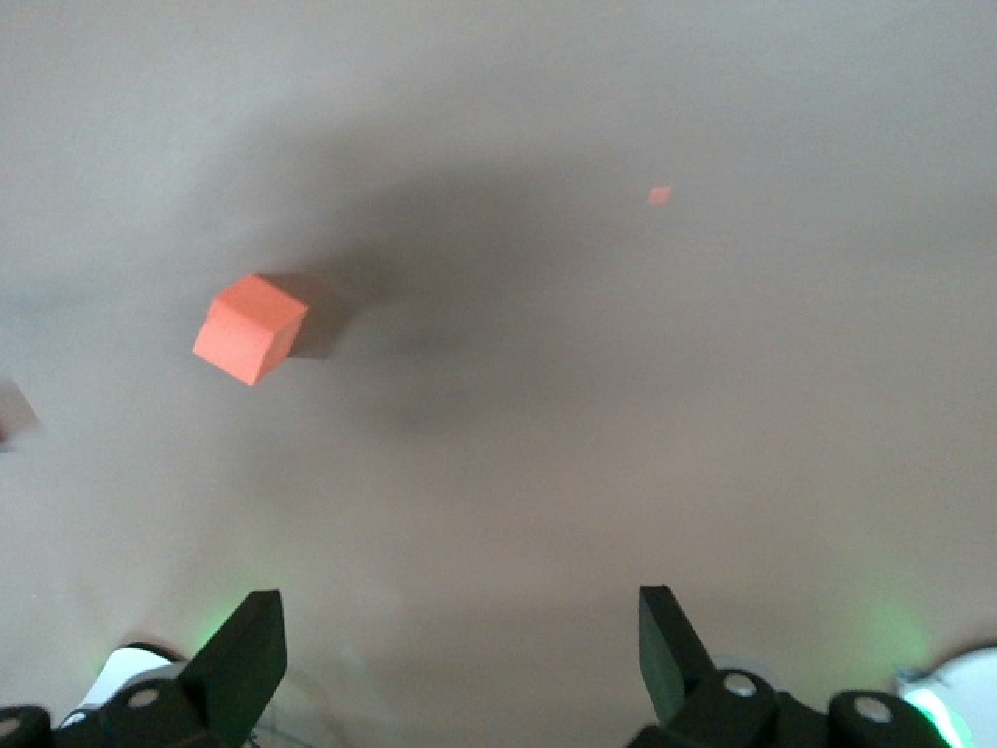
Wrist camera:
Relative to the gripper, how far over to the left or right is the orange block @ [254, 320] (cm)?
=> left 19.2 centimetres
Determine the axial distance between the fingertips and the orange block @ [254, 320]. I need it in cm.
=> 34.7 centimetres
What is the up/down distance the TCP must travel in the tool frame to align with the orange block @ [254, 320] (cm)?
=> up 6.7 centimetres
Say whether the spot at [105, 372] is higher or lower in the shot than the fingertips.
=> higher
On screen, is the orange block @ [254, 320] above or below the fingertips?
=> above
